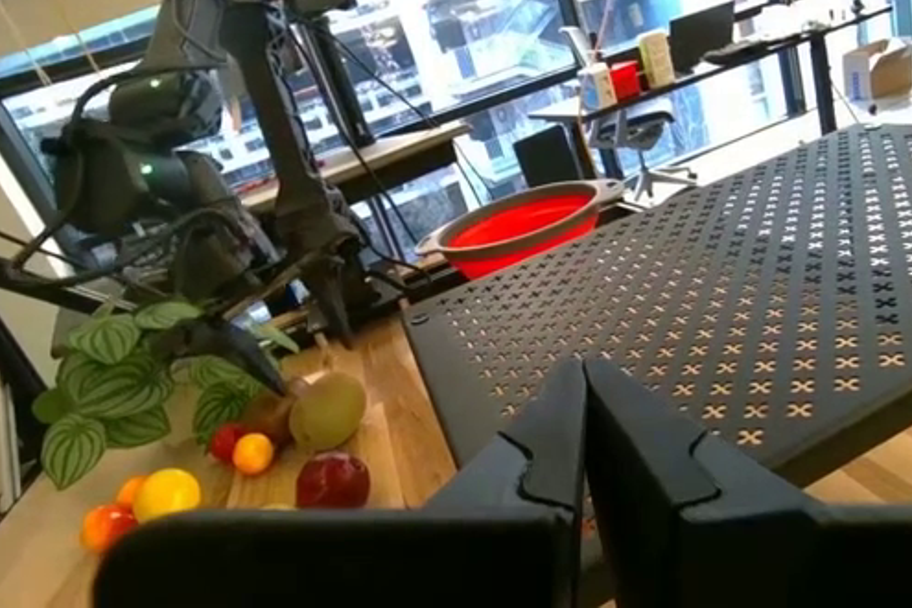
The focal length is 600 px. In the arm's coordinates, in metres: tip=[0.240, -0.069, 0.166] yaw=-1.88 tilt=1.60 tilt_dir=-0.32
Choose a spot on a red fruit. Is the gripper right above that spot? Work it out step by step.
Red fruit: pixel (334, 476)
Spot straight below the gripper: (666, 603)
Error right in the image: about -0.201 m
Error up in the image: about 0.238 m
Image right, in the arm's axes = (cos(yaw), sin(yaw)) = (cos(-1.88), sin(-1.88)) = (-0.304, -0.953)
Image up, in the arm's axes = (-sin(yaw), cos(yaw)) = (0.953, -0.304)
Move = error right * image right + error up * image up = -0.201 * (-0.304, -0.953) + 0.238 * (0.953, -0.304) = (0.288, 0.119) m
Target = tip + move = (0.240, -0.069) + (0.288, 0.119) = (0.528, 0.050) m
Distance to move = sqrt(0.288^2 + 0.119^2) = 0.312 m
Lined up (within 0.02 m)? 0.312 >= 0.02, so no
